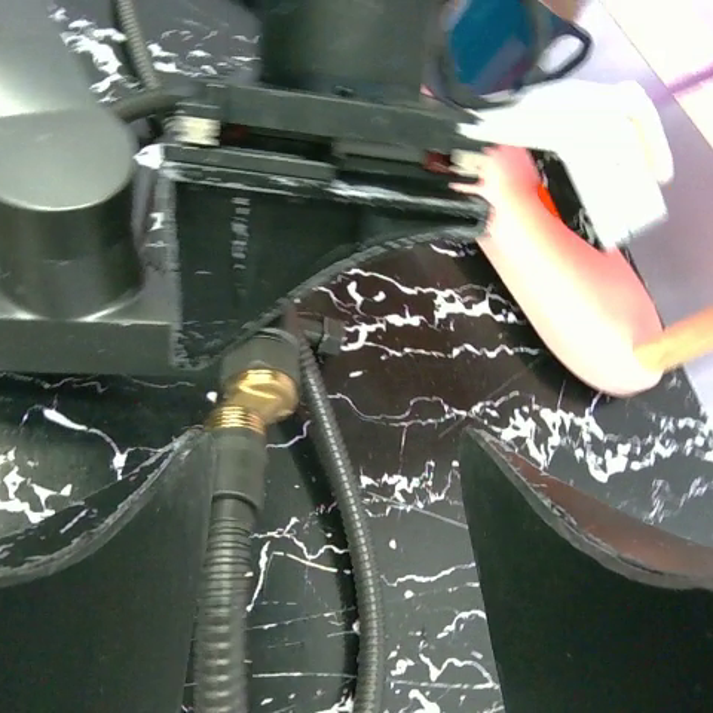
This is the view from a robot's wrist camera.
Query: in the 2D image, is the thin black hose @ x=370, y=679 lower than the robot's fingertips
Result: yes
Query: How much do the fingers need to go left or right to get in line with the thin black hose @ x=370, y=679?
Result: 1.5 centimeters right
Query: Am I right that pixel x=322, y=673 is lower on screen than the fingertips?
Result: yes
